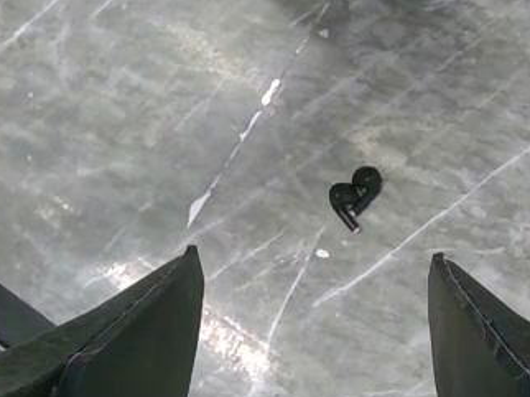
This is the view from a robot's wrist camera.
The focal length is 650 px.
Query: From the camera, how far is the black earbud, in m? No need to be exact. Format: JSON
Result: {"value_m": 0.40}
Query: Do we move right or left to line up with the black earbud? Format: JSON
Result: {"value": "right"}
